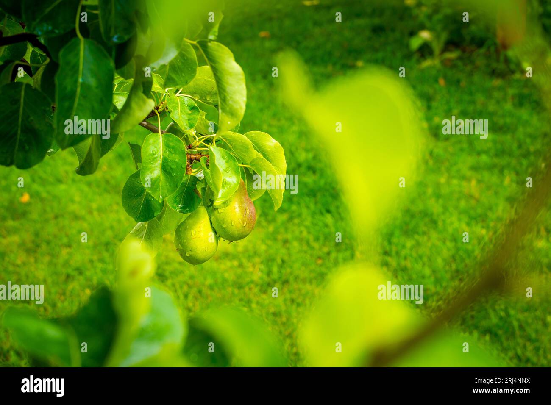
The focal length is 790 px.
Question: How far from the camera would you say the spot at (516,19) is? Roughly is fine. Say it as you would aloud.
Answer: Fifty-five centimetres

Question: Tell me the distance from the camera to the spot at (364,221). Roughly is fine. Say it as you would aloud.
Answer: Fifty-seven centimetres

Question: If I'm looking through this camera, how far away is the pear at (196,237)? Roughly is fine. Say it as you would aloud.
Answer: One hundred six centimetres

Question: What's the depth to the spot at (136,311)? Roughly is fine. Say it as you would aloud.
Answer: Fifty-seven centimetres

Question: How far does the spot at (357,128) lie from the point of view of this shot? Roughly is fine. Say it as you would aloud.
Answer: Fifty-five centimetres

Question: The pear at (196,237) is how far from the spot at (364,221)? Roughly is fine. Say it as you would aloud.
Answer: Fifty-two centimetres

Question: Now find how far the spot at (136,311) is from the spot at (357,128). Roughly is fine. Say it as you would aloud.
Answer: Twenty-one centimetres

